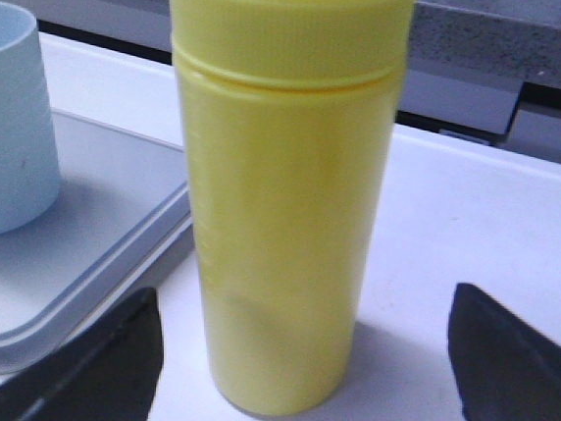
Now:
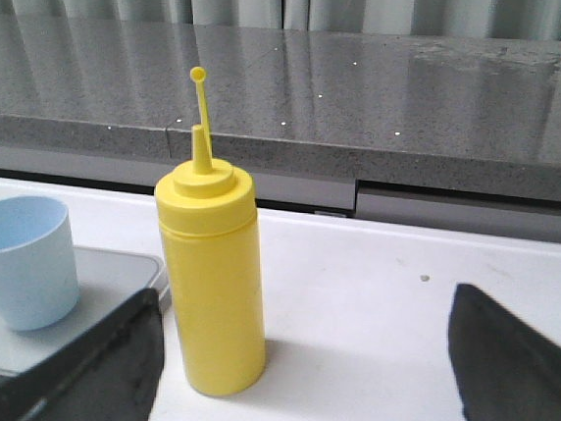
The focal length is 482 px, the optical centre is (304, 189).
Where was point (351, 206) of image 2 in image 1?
[502, 129]
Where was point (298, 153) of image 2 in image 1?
[441, 27]
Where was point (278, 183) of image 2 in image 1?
hidden
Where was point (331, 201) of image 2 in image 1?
[469, 117]
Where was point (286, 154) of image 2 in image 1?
[420, 27]
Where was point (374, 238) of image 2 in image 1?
[537, 183]
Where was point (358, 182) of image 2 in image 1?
[525, 89]
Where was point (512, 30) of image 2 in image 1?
out of view
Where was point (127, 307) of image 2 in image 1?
on the gripper
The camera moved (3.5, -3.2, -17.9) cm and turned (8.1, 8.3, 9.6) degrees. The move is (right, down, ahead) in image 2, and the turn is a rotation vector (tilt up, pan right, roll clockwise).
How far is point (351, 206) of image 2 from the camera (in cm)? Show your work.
Same point in image 1: (502, 129)
Lens distortion: small
Without the rotation = (502, 129) rotated by (-8.1, -8.3, -9.6) degrees = (417, 174)
Disparity in x = 417 - 351 = 66 px
Pixels from centre = 417 - 304 = 113 px
Depth = (focal length × move right - pixels from centre × move ahead) / disparity = (482 × 3.5 - 113 × (-17.9)) / 66 = (1687 - (-2022.7)) / 66 = 3709.7 / 66 = 56.2 cm
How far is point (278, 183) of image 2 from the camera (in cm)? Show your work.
Same point in image 1: hidden, so can't triangulate
Estimated depth ≈ 57.8 cm
